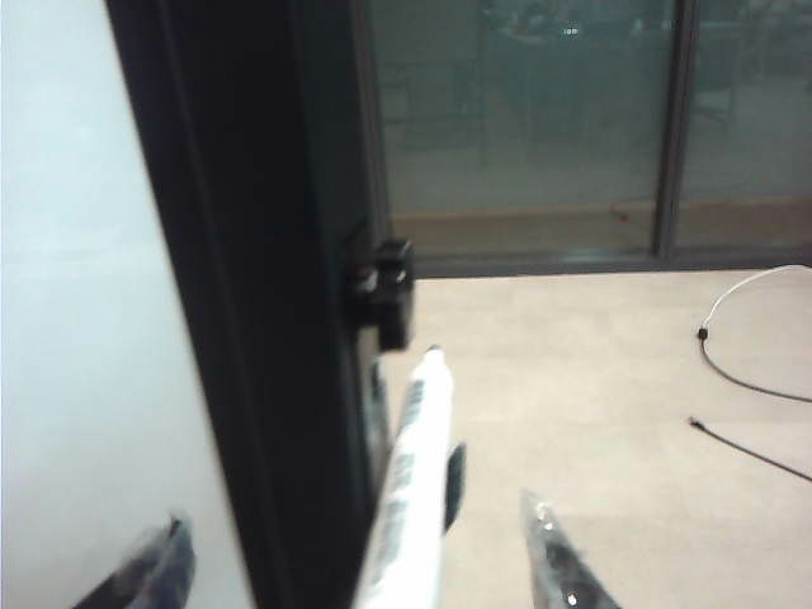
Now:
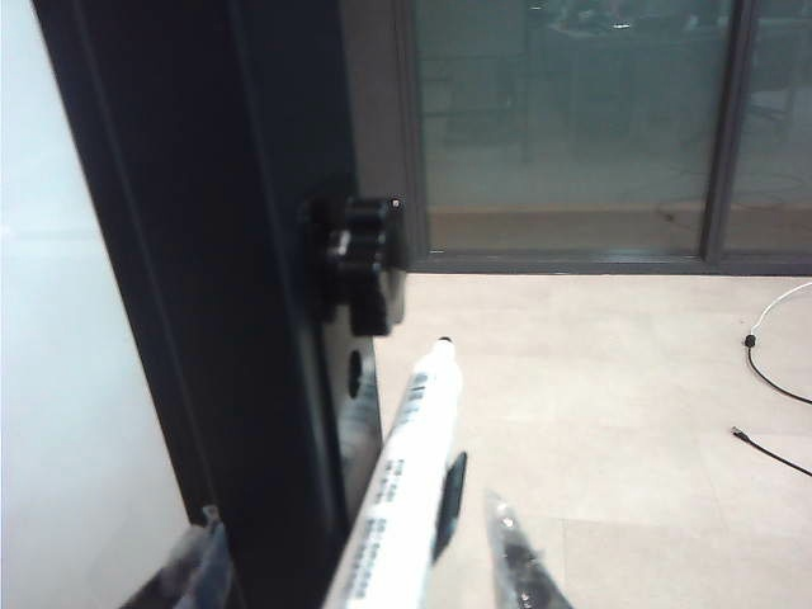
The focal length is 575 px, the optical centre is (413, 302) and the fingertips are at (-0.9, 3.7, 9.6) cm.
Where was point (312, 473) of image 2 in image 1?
[350, 462]
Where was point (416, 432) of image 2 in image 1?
[420, 429]
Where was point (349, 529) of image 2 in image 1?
[373, 511]
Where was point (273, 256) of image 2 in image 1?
[326, 293]
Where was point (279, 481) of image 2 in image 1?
[323, 470]
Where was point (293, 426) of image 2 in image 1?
[335, 426]
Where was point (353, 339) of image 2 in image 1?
[376, 355]
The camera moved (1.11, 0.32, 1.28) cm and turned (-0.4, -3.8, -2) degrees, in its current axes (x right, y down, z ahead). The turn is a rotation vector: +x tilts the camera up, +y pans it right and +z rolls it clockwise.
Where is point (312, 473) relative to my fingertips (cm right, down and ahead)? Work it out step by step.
Same point in image 1: (350, 462)
Lens distortion: small
Corrected for the turn = (350, 462) rotated by (0.4, 3.8, 2) degrees = (383, 455)
Shift in x = 383 - 312 = 71 px
Pixels from centre = 383 - 413 = -30 px
Depth = (focal length * move right - pixels from centre * move ahead) / shift = (575 * 1.11 - (-30) * 1.28) / 71 = (638.25 - (-38.4)) / 71 = 676.65 / 71 = 9.5 cm
Right of the camera = (x - centre x) * depth / focal length = (312 - 413) * 9.5 / 575 = -1.7 cm
Down from the camera = (y - centre y) * depth / focal length = (473 - 302) * 9.5 / 575 = 2.8 cm
From the fingertips = (right, down, depth) - fingertips = (-1.7, 2.8, 9.5) - (-0.9, 3.7, 9.6) = (-0.8, -0.9, -0.1) cm
Between the fingers? yes
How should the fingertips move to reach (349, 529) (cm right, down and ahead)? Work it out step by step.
Same point in image 1: (373, 511)
Lens distortion: small
Corrected for the turn = (373, 511) rotated by (0.4, 3.8, 2) degrees = (404, 505)
Shift in x = 404 - 349 = 55 px
Pixels from centre = 404 - 413 = -9 px
Depth = (focal length * move right - pixels from centre * move ahead) / shift = (575 * 1.11 - (-9) * 1.28) / 55 = (638.25 - (-11.52)) / 55 = 649.77 / 55 = 11.8 cm
Right of the camera = (x - centre x) * depth / focal length = (349 - 413) * 11.8 / 575 = -1.3 cm
Down from the camera = (y - centre y) * depth / focal length = (529 - 302) * 11.8 / 575 = 4.7 cm
From the fingertips = (right, down, depth) - fingertips = (-1.3, 4.7, 11.8) - (-0.9, 3.7, 9.6) = (-0.4, 1.0, 2.2) cm
Between the fingers? no
